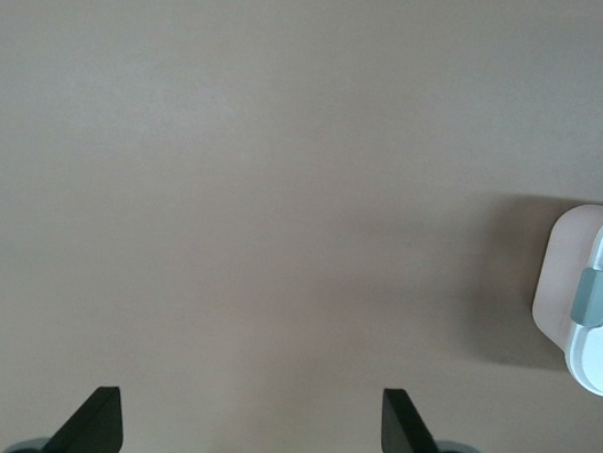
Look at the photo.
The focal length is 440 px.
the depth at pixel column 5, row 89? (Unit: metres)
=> Around 0.604m
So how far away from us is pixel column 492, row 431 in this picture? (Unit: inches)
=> Around 27.6in
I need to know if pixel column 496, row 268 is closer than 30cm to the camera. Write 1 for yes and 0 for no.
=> 0
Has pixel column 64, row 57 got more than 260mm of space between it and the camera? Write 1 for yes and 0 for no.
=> 1
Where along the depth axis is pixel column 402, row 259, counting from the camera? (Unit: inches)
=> Around 25.7in
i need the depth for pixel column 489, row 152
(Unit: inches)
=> Around 24.9in
